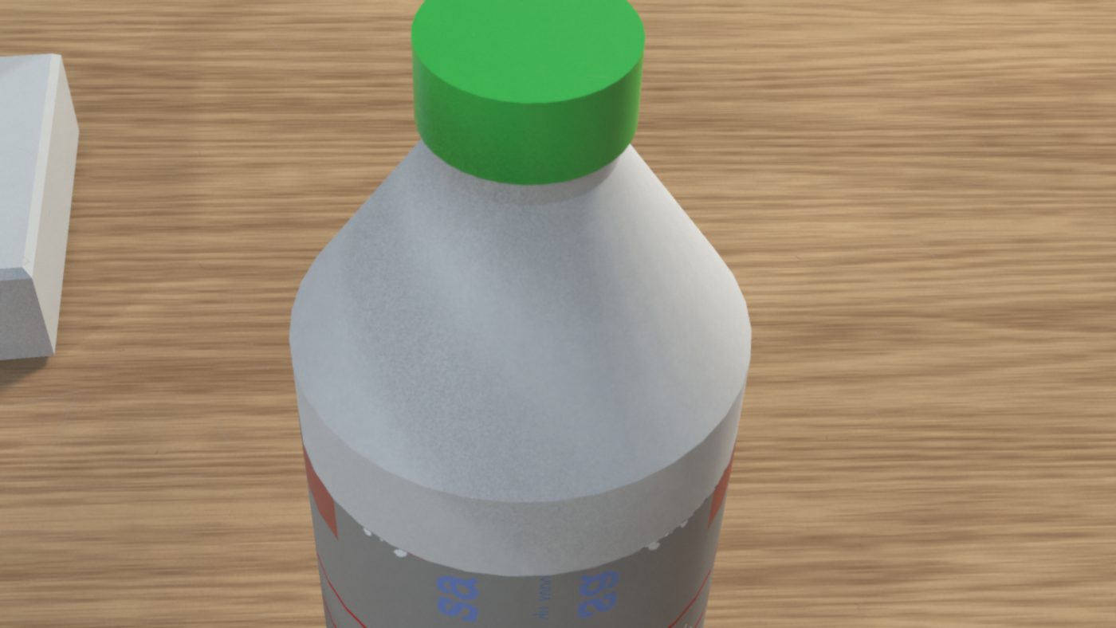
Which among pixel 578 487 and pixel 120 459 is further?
pixel 120 459

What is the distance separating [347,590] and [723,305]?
7.6 centimetres

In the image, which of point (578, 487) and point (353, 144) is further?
point (353, 144)

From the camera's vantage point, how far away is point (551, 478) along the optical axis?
0.685 ft

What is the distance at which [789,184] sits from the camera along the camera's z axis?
1.461 feet

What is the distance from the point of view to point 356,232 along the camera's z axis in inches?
8.71

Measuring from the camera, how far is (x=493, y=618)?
9.01 inches

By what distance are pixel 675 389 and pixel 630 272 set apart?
0.73 inches

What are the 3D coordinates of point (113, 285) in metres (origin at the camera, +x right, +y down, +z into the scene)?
(-0.118, -0.007, 0.407)

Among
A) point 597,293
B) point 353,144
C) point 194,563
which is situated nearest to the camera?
point 597,293

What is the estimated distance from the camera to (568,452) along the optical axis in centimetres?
20.8

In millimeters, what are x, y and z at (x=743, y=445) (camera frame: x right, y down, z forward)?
(45, 32, 375)

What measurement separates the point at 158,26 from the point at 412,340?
0.316 metres

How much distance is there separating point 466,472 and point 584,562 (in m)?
0.025

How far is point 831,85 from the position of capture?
0.480 m

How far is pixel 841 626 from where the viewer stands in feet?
1.112

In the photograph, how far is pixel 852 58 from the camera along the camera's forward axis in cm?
49.0

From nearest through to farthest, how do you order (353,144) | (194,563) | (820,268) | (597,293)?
1. (597,293)
2. (194,563)
3. (820,268)
4. (353,144)

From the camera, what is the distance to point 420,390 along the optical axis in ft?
0.684

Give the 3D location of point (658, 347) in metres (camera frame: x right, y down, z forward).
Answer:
(0.014, 0.005, 0.212)

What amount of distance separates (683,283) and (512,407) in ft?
0.101

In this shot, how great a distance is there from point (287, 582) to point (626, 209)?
169 mm
